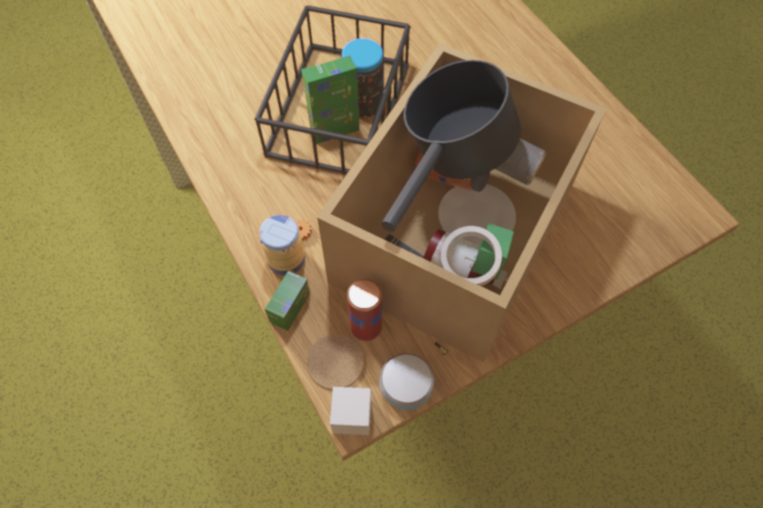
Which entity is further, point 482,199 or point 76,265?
point 76,265

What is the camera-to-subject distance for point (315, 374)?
108.7 cm

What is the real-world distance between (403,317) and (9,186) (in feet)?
6.276

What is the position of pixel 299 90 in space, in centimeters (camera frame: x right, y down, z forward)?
(-17.0, -33.7, 138.1)

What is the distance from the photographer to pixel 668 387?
205.1cm

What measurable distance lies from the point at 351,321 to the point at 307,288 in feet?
0.367

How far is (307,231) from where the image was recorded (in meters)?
1.207

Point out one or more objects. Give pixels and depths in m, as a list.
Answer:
- jar (282, 244): 1.088 m

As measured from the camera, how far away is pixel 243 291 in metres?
2.206

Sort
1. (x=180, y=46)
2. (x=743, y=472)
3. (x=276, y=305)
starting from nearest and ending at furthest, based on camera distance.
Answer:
(x=276, y=305) < (x=180, y=46) < (x=743, y=472)

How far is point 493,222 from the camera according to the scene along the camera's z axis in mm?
1221

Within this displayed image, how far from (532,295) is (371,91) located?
49.0cm

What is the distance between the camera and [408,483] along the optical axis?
1.916 metres

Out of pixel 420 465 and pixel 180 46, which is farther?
pixel 420 465

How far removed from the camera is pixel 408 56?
1426mm

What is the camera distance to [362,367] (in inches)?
43.04

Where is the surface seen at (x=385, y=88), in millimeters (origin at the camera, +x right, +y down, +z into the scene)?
(8, -306, 1234)

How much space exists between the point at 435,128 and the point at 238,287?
1.246 metres
